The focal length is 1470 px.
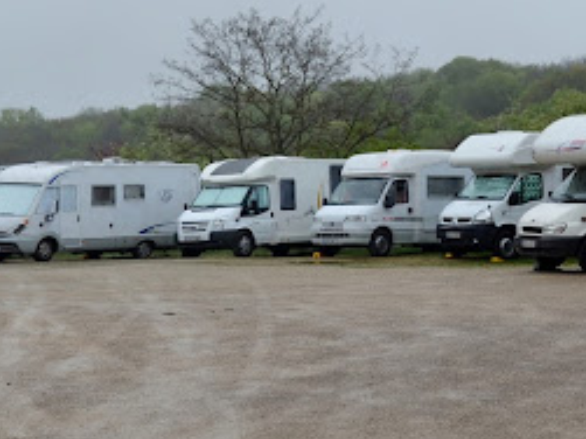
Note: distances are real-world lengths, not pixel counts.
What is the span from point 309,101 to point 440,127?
20482 mm

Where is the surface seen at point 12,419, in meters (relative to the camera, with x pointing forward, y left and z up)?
(10.44, 1.99, -1.42)

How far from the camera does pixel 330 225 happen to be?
110 feet

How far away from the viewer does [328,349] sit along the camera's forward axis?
47.1ft

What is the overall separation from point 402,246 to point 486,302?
15742 mm

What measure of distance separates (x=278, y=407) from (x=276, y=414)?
1.05ft

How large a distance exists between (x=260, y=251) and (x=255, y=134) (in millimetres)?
16440

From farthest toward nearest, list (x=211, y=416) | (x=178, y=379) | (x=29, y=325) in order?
1. (x=29, y=325)
2. (x=178, y=379)
3. (x=211, y=416)

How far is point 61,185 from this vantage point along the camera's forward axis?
114 ft

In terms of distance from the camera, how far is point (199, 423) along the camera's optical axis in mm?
10105

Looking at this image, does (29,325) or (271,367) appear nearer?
(271,367)

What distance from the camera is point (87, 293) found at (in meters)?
23.1

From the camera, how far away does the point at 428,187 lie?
33986 millimetres

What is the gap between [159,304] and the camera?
2028 cm

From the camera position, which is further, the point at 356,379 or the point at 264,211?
the point at 264,211

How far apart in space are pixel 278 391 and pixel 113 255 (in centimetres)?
2879

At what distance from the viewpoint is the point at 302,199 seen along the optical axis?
35.5 metres

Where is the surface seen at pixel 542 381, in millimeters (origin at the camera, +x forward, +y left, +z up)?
(11754, -1988, -1292)

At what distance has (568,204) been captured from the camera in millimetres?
25841

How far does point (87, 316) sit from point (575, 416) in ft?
32.2

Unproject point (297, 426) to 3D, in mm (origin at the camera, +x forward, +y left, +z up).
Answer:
(9944, -31, -1395)

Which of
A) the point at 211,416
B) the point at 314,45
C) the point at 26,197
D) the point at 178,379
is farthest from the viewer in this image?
the point at 314,45

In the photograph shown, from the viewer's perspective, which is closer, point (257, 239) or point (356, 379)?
point (356, 379)
